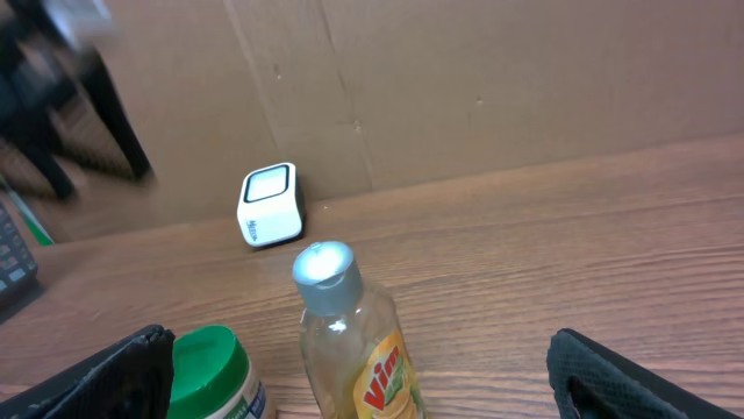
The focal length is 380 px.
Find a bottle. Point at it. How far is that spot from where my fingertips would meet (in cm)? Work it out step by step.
Where the fingertips would meet: pixel (367, 346), depth ~ 9.5 cm
Bottle: pixel (360, 371), depth ~ 18.8 cm
Forward = object depth - fingertip depth = 18.8 - 9.5 = 9.3 cm
Right of the fingertips ~ -0.4 cm
Down from the fingertips ~ 4.7 cm
Straight-line distance = sqrt(forward**2 + right**2 + down**2) = sqrt(9.3**2 + (-0.4)**2 + 4.7**2) = 10.4 cm
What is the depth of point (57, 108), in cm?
19.6
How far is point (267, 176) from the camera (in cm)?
60.2
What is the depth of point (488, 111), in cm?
55.3
